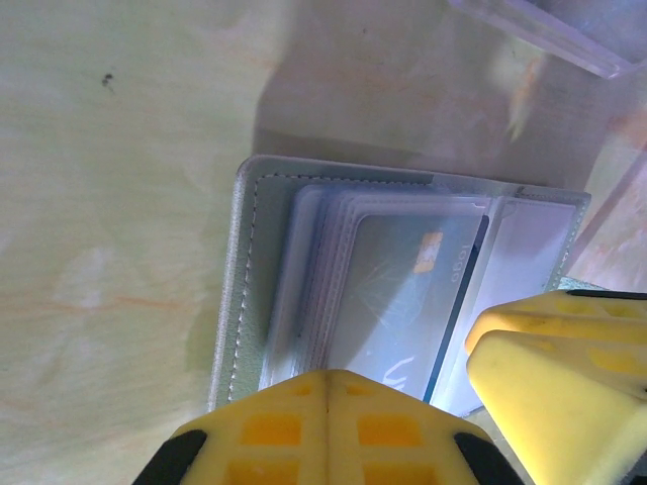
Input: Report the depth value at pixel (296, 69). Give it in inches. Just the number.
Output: 3.0
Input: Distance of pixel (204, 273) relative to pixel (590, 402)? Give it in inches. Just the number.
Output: 3.3
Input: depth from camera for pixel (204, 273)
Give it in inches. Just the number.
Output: 3.2
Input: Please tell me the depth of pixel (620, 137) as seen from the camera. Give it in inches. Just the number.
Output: 7.1
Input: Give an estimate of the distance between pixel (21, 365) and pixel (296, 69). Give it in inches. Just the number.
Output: 2.9
